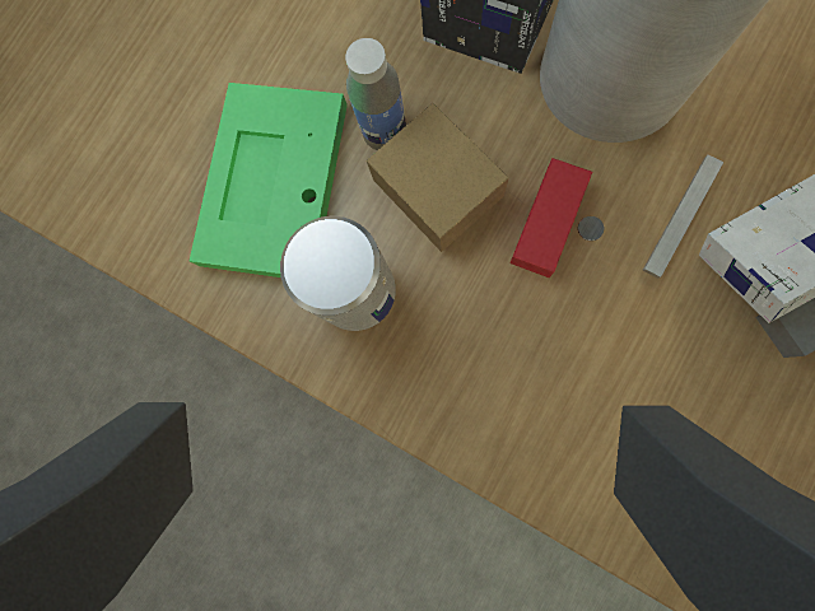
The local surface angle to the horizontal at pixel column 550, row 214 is 0°.
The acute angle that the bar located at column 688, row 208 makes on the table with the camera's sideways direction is 59°.
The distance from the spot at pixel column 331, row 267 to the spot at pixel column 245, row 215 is 164 millimeters.
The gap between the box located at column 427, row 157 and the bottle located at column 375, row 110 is 10 millimeters.
